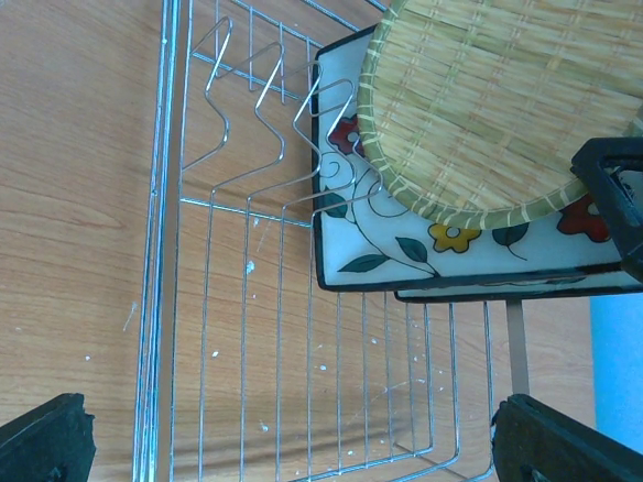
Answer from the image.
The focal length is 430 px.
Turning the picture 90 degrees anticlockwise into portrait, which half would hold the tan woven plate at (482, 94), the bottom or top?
top
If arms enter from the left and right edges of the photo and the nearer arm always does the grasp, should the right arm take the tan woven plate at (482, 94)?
yes
